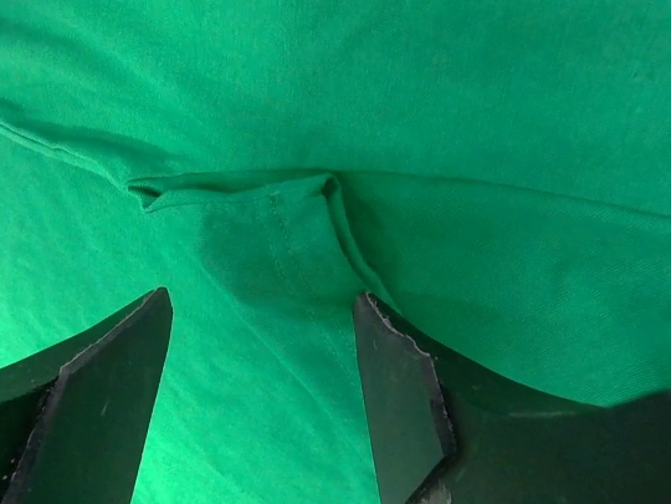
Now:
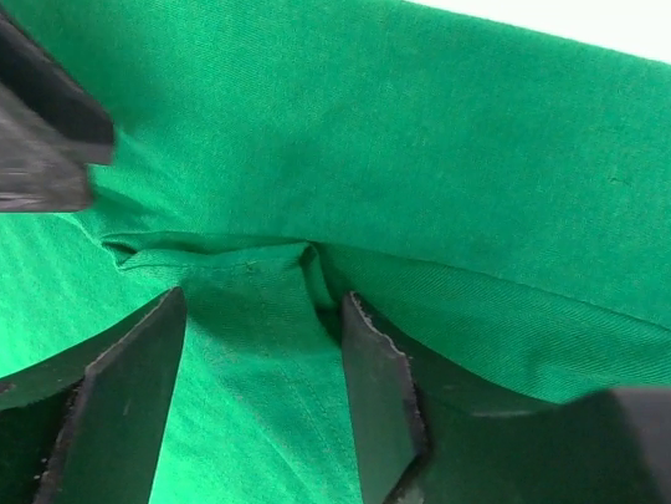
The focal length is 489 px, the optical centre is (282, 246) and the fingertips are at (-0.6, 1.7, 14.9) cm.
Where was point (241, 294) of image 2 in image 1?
[264, 227]
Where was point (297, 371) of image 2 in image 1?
[321, 306]
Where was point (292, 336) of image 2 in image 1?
[315, 267]
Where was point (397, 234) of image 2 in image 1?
[419, 154]
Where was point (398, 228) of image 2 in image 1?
[420, 147]
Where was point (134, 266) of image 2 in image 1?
[160, 208]
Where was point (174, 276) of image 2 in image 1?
[199, 213]
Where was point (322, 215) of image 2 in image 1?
[344, 142]
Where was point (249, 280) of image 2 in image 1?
[272, 212]
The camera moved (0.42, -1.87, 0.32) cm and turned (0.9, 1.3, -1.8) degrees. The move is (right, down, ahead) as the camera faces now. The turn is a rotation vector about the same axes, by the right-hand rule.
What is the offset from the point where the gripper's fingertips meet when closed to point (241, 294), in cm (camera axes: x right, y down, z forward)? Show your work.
In image 1: (264, 227)
Lens distortion: small
Without the rotation = (264, 227) rotated by (-0.9, -1.3, 1.8) degrees = (253, 234)
Shift in y = 234 − 294 = -60 px
Pixels from centre = 234 − 246 = -12 px
Depth = (focal length × move down − pixels from centre × move ahead) / shift = (489 × (-1.87) − (-12) × 0.32) / (-60) = (-914.43 − (-3.84)) / (-60) = -910.59 / (-60) = 15.2 cm
Right of the camera = (x − centre x) × depth / focal length = (241 − 282) × 15.2 / 489 = -1.3 cm
Down from the camera = (y − centre y) × depth / focal length = (294 − 246) × 15.2 / 489 = 1.5 cm
From the fingertips = (right, down, depth) − fingertips = (-1.3, 1.5, 15.2) − (-0.6, 1.7, 14.9) = (-0.7, -0.2, 0.3) cm
Would the fingertips close on that exact spot? yes
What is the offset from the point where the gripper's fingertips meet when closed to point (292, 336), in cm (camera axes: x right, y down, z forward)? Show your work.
In image 1: (315, 267)
Lens distortion: small
Without the rotation = (315, 267) rotated by (-0.9, -1.3, 1.8) degrees = (303, 276)
Shift in y = 276 − 336 = -60 px
Pixels from centre = 276 − 246 = 30 px
Depth = (focal length × move down − pixels from centre × move ahead) / shift = (489 × (-1.87) − 30 × 0.32) / (-60) = (-914.43 − 9.6) / (-60) = -924.03 / (-60) = 15.4 cm
Right of the camera = (x − centre x) × depth / focal length = (292 − 282) × 15.4 / 489 = 0.3 cm
Down from the camera = (y − centre y) × depth / focal length = (336 − 246) × 15.4 / 489 = 2.8 cm
From the fingertips = (right, down, depth) − fingertips = (0.3, 2.8, 15.4) − (-0.6, 1.7, 14.9) = (0.9, 1.1, 0.5) cm
Would the fingertips close on that exact spot? maybe
